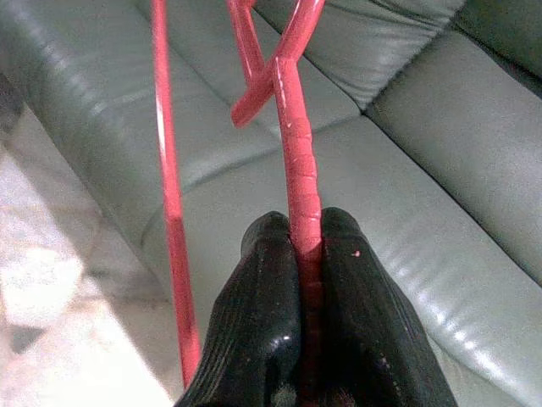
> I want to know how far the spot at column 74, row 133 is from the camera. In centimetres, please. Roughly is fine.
53 centimetres
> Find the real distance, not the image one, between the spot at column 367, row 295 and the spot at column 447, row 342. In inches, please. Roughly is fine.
23 inches
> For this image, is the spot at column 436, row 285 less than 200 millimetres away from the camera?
no
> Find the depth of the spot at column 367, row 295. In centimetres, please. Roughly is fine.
6 centimetres
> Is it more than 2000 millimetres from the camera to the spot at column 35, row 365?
no
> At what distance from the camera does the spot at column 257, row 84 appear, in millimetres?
105 millimetres
